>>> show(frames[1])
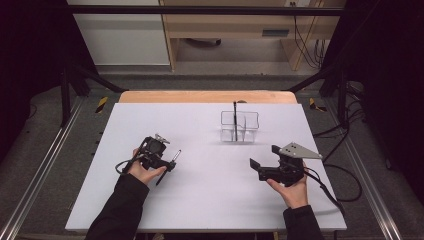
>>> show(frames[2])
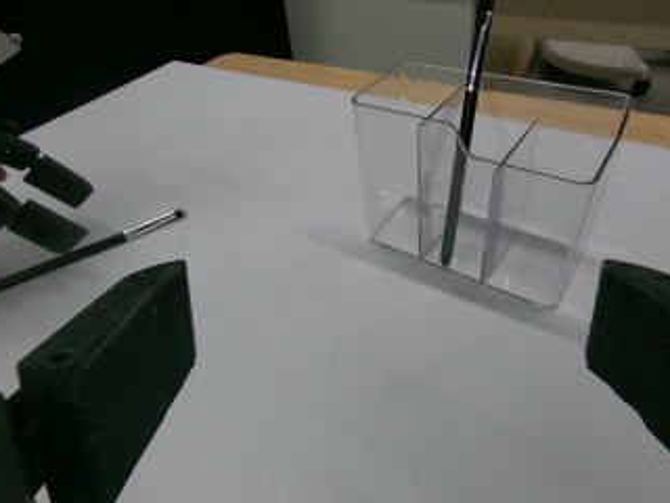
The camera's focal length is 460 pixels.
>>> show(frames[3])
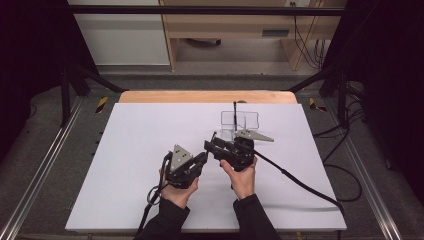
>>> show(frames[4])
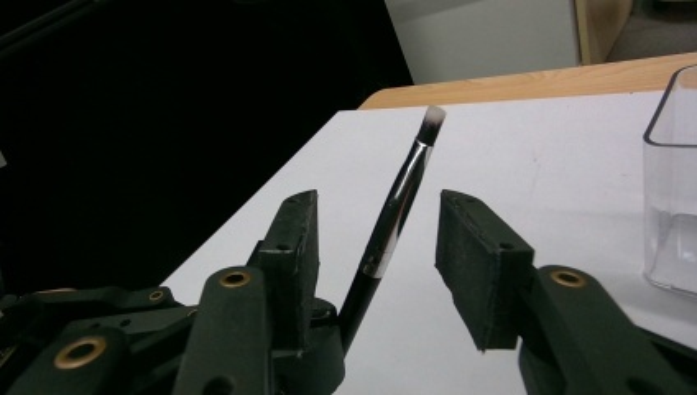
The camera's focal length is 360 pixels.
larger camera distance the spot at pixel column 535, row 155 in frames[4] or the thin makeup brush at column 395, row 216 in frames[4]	the spot at pixel column 535, row 155 in frames[4]
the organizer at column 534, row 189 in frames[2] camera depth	204 mm
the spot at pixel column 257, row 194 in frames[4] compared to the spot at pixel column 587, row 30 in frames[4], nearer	the spot at pixel column 257, row 194 in frames[4]
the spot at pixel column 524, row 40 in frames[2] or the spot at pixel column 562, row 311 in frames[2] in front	the spot at pixel column 562, row 311 in frames[2]
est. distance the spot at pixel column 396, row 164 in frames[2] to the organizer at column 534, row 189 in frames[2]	75 mm
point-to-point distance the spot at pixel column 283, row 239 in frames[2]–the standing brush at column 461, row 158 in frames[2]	149 mm
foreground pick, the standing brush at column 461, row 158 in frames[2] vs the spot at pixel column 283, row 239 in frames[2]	the standing brush at column 461, row 158 in frames[2]
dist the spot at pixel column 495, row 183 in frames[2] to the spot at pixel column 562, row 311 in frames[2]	87 mm
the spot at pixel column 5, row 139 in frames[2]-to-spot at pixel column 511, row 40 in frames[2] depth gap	1290 mm
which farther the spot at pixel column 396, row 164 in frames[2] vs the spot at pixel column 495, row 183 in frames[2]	the spot at pixel column 396, row 164 in frames[2]
